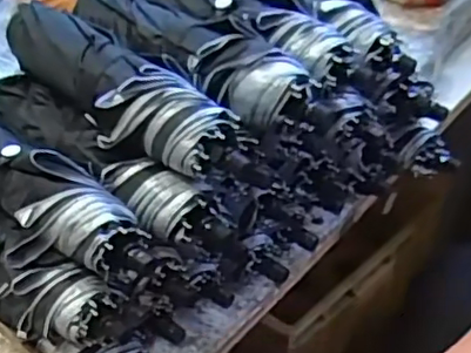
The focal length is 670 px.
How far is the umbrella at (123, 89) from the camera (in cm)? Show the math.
Edges: (8, 27), (230, 153)
True span ≈ 16.6 cm
Span in the image = √((230 − 8)² + (153 − 27)²) = 255 px
Distance = focal length × true span ÷ span in the image = 670 × 16.6 ÷ 255 = 43.6 cm
